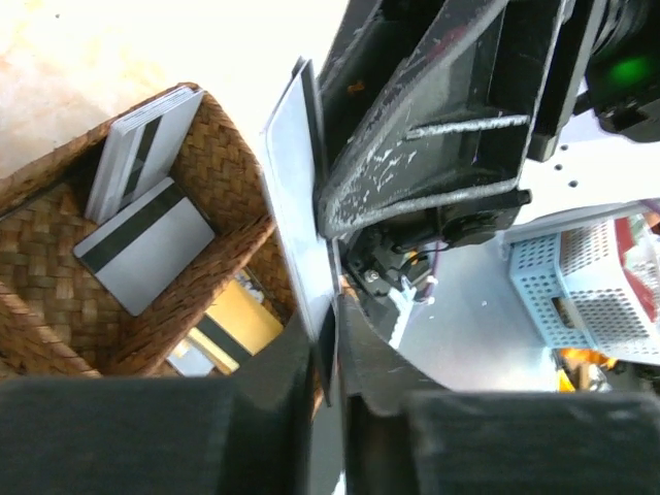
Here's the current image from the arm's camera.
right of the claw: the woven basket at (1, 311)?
no
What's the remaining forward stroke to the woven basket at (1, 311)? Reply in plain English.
The woven basket at (1, 311) lies ahead of the gripper tips, along the gripper axis, by 1 centimetre.
